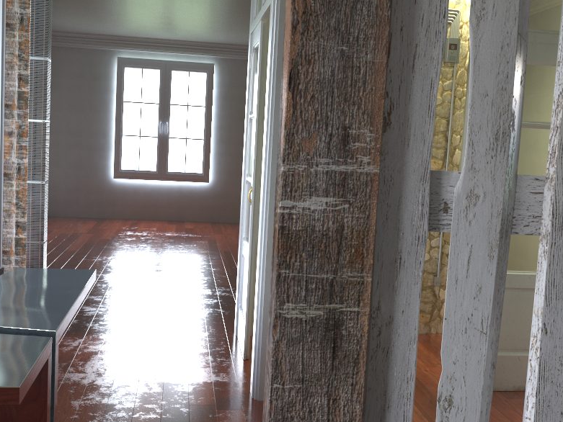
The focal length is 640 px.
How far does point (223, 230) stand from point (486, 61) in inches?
351

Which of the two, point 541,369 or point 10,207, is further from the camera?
point 10,207

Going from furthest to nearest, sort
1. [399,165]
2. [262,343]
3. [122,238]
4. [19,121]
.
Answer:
[122,238]
[19,121]
[262,343]
[399,165]

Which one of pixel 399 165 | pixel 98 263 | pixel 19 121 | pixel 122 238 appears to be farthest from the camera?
pixel 122 238

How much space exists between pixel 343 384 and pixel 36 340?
154 cm

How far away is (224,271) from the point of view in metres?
6.96

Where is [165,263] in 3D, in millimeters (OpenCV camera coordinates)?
(-1305, 595, 7159)

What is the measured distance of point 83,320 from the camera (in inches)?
191

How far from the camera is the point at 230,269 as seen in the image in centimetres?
705

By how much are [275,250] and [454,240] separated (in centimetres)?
35

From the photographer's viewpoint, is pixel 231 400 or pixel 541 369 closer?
pixel 541 369

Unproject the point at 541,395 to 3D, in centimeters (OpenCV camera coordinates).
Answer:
(52, 37, 130)

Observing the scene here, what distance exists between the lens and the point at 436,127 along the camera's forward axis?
4.87 metres

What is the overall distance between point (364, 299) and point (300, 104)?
1.22ft

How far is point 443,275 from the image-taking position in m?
5.01

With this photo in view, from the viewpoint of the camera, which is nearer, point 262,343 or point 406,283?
point 406,283

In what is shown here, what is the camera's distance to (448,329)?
1.26 metres

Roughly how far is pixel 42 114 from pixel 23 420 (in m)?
2.28

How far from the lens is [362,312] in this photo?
3.87 feet

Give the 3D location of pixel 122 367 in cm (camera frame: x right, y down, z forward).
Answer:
(-98, 96, 392)

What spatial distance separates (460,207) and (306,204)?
312mm

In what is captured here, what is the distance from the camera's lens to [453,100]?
4.84 m

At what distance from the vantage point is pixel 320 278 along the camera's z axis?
116 cm
